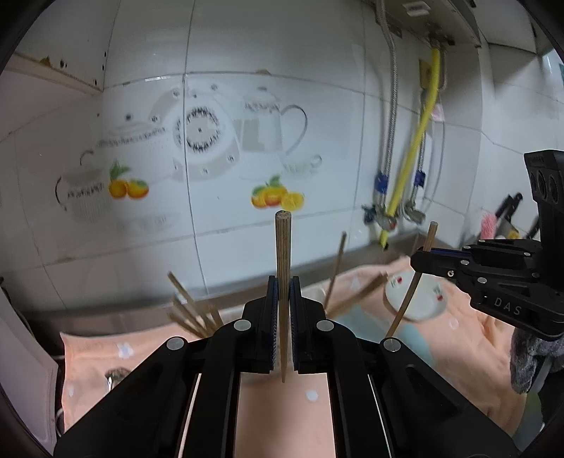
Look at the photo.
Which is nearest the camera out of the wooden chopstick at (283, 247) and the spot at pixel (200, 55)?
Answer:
the wooden chopstick at (283, 247)
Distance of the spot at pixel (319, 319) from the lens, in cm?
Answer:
roughly 8.7 cm
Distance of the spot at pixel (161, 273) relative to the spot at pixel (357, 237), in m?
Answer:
roughly 0.435 m
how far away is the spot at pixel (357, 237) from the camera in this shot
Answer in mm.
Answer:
roughly 510 mm
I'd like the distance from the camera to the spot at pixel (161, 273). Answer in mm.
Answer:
roughly 327 mm
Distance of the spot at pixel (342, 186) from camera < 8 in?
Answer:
no
